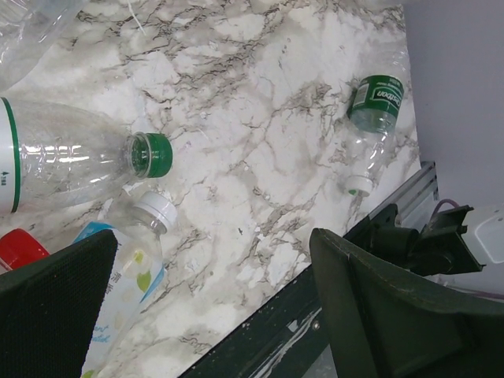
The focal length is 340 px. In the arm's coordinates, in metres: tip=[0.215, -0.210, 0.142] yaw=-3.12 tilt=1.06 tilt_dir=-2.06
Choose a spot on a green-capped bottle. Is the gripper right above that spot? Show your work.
Green-capped bottle: at (10, 161)
Spot straight below the gripper: (94, 217)
Offset right in the image ≈ -0.063 m
Offset up in the image ≈ 0.033 m
Image right, in the arm's axes = (cos(yaw), sin(yaw)) = (cos(-3.12), sin(-3.12)) = (-1.000, -0.022)
Image up, in the arm's axes = (-sin(yaw), cos(yaw)) = (0.022, -1.000)
Move = offset right × image right + offset up × image up = -0.063 × (-1.000, -0.022) + 0.033 × (0.022, -1.000) = (0.064, -0.032) m
Target = tip + move = (0.215, -0.210) + (0.064, -0.032) = (0.279, -0.242) m
Distance to move = √(0.064² + (-0.032)²) = 0.072 m
Lined up (within 0.02 m)? 0.072 ≥ 0.02, so no
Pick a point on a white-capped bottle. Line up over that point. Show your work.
White-capped bottle: at (136, 245)
Spot straight below the gripper: (94, 217)
Offset right in the image ≈ 0.005 m
Offset up in the image ≈ -0.013 m
Image right, in the arm's axes = (cos(yaw), sin(yaw)) = (cos(-3.12), sin(-3.12)) = (-1.000, -0.022)
Image up, in the arm's axes = (-sin(yaw), cos(yaw)) = (0.022, -1.000)
Move = offset right × image right + offset up × image up = 0.005 × (-1.000, -0.022) + (-0.013) × (0.022, -1.000) = (-0.005, 0.013) m
Target = tip + move = (0.215, -0.210) + (-0.005, 0.013) = (0.210, -0.197) m
Distance to move = √((-0.005)² + 0.013²) = 0.014 m
Lined up before moving (within 0.02 m)? 0.014 < 0.02, so yes
